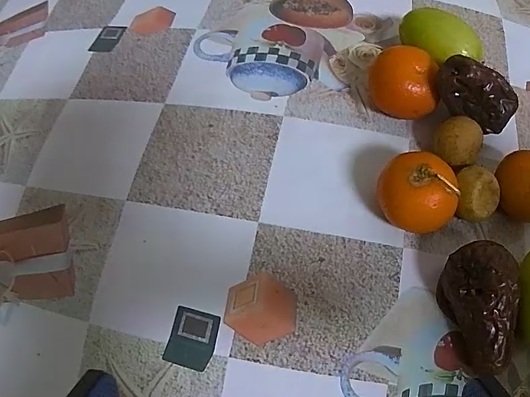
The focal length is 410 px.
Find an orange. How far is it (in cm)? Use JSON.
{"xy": [414, 196], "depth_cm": 15.9}
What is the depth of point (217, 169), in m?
0.193
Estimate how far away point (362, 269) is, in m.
0.176
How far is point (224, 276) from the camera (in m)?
0.175
